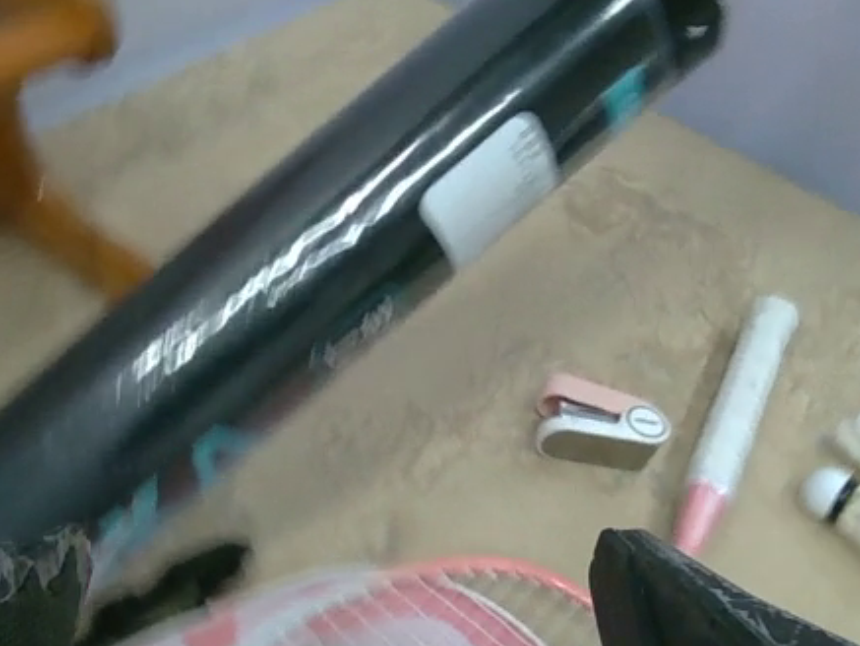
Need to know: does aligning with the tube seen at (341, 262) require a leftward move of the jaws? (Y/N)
Y
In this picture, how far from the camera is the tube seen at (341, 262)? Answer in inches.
roughly 9.8 in
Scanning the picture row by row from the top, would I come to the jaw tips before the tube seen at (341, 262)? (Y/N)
N
